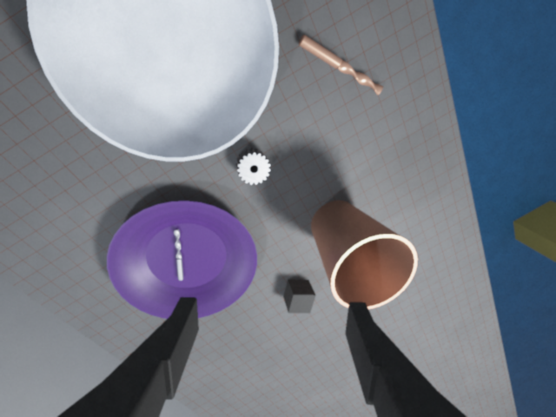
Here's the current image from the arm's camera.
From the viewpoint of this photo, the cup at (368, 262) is thirteen inches away.
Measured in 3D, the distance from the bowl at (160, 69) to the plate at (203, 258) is eight inches.
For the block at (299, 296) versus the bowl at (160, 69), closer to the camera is the bowl.
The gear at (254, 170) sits twelve inches from the camera.
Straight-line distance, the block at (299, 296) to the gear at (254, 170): seven inches.
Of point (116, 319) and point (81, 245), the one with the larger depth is point (116, 319).
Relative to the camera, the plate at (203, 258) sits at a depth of fourteen inches.
